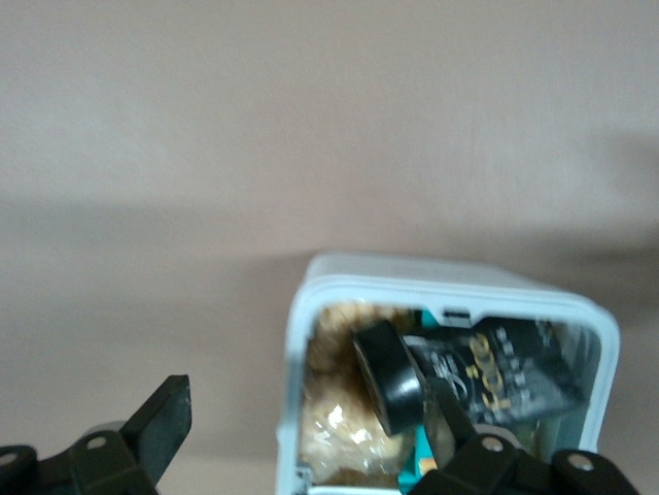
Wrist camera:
Estimate the camera's range to the spot at pixel (x=308, y=387).
210 mm.

distance from the spot at pixel (x=282, y=264) to the spot at pixel (x=191, y=475)?
189 mm.

From the camera, how far is the spot at pixel (x=191, y=475)?
318 mm.

How far is the spot at pixel (x=174, y=101) located from the spot at pixel (x=486, y=167)?
223 mm.

From this vantage point, how far off is the spot at pixel (x=64, y=177)?
281 mm.

